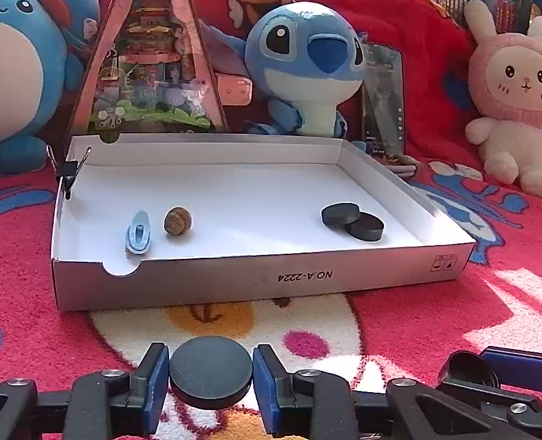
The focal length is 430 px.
Is the camera more than 52 centimeters away from the white box @ (x=262, y=282)?
No
How far does the camera sit from the flat round cap @ (x=209, y=372)?
~13.3 centimeters
farther from camera: the point at (x=120, y=206) or the point at (x=473, y=338)?
The point at (x=120, y=206)
Compare the point at (x=88, y=4) with the point at (x=541, y=236): which one is closer to the camera?
The point at (x=88, y=4)
What's the distance to the point at (x=340, y=240) from the camera position?
~35.0 centimeters
Compute the depth of the point at (x=209, y=201) in camera coordinates.
~36.9 centimeters
